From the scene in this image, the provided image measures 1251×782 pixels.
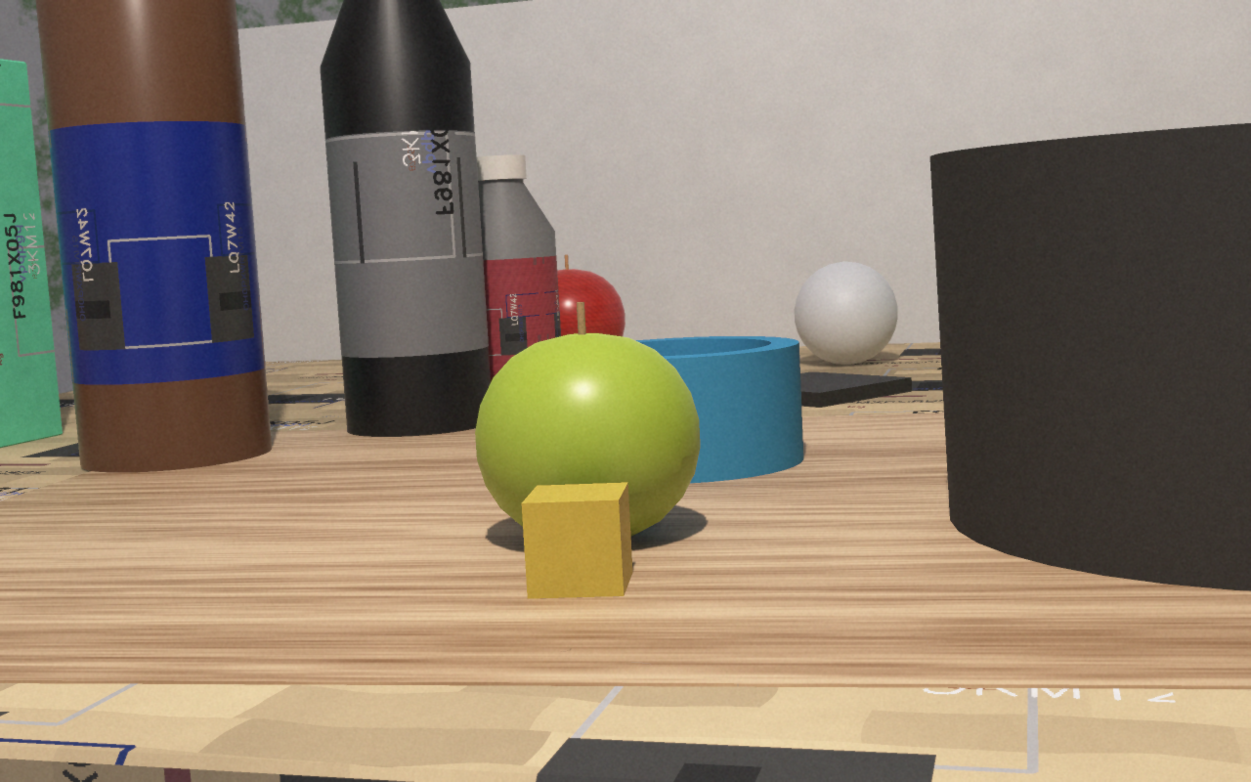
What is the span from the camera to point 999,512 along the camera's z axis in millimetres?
416

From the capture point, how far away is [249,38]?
1214 millimetres

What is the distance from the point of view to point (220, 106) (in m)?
0.661

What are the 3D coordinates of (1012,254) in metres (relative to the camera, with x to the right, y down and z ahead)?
(0.105, -0.037, 0.397)

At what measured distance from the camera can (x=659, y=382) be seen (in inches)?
17.31

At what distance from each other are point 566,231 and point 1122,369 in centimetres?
81.6

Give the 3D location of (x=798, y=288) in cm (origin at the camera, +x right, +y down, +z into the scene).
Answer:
(13.3, -7.8, 111.7)

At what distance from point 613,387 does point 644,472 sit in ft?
0.088

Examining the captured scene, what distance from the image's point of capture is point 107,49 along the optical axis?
0.634 metres

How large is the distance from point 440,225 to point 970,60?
20.11 inches

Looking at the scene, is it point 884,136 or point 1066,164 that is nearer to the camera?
point 1066,164

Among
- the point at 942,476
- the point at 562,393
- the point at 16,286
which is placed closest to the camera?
the point at 562,393

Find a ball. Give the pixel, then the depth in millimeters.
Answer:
[845,313], 930 millimeters

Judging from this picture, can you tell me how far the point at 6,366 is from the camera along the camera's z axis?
0.774 metres

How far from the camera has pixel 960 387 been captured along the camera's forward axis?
43.3cm

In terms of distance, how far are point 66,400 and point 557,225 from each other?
39.2cm

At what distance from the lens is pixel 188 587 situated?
0.427m

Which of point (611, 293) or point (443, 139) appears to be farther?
point (611, 293)
